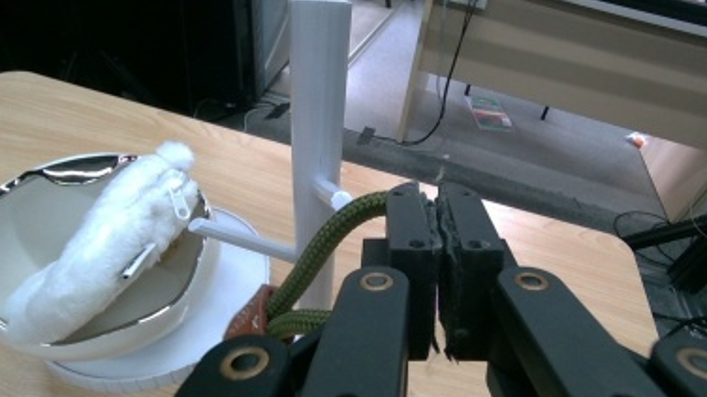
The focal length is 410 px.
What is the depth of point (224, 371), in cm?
5.4
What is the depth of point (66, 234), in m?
0.276
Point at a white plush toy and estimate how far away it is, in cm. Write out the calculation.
Pixel: (134, 221)
Opposite edges: (80, 227), (137, 277)
Span in the image = √((137 - 80)² + (277 - 227)²) = 76 px
True span ≈ 3.7 cm
Depth = focal length · true span / span in the image = 410 · 3.7 / 76 = 20.0 cm
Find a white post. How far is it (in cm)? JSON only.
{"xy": [320, 17], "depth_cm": 11.8}
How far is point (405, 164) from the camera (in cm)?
157.9
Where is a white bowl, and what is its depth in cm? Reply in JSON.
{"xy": [46, 200], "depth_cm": 25.4}
